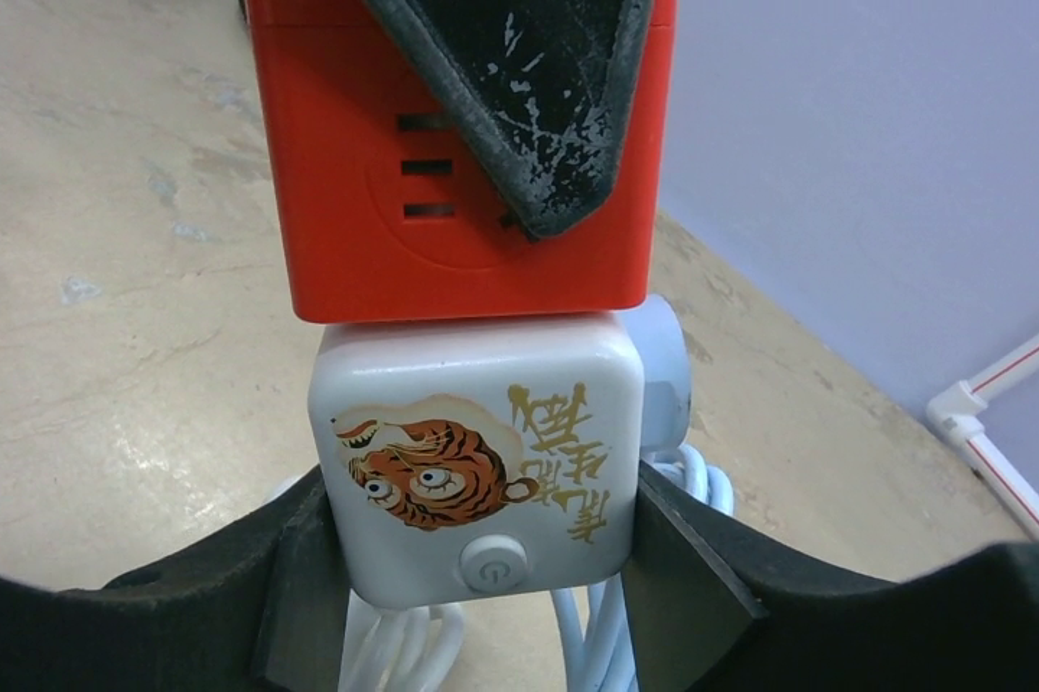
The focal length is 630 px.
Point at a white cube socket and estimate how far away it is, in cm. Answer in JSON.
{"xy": [475, 414], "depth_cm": 9.7}
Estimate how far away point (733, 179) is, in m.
0.648
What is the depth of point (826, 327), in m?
0.662
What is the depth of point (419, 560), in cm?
10.9
